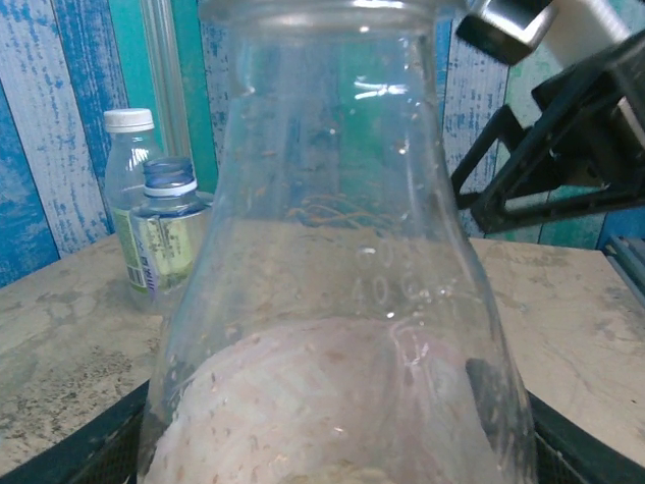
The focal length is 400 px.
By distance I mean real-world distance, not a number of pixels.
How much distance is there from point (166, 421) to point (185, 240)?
180 millimetres

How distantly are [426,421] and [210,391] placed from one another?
1.67 inches

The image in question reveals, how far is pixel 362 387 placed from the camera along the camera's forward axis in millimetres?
81

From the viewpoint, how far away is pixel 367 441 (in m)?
0.07

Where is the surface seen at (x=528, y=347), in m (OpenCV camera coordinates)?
(0.186, 0.096, 0.356)

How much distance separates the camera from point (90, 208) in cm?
60.1

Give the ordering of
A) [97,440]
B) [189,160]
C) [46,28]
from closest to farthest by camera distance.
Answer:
[97,440]
[189,160]
[46,28]

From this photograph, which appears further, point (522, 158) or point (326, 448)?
point (522, 158)

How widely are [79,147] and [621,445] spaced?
2.267 ft

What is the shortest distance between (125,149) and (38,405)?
0.22 m

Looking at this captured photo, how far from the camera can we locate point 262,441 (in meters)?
0.07

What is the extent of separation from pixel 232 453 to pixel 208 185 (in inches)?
29.61

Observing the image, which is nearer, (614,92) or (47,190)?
(614,92)

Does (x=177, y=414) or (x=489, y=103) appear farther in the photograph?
(x=489, y=103)

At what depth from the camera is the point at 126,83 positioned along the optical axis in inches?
25.17

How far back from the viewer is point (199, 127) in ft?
2.42

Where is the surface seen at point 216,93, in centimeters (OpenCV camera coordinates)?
(-18.6, -26.2, 69.9)

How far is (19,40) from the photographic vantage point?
483 mm

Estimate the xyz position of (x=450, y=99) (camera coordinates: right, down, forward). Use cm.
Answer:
(18.7, -20.8, 57.7)

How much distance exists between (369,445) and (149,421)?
0.140 ft

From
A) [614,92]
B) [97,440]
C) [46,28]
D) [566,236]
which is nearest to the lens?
[97,440]

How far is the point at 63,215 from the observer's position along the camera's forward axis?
1.839 ft

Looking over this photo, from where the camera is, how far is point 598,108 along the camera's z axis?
0.527 ft
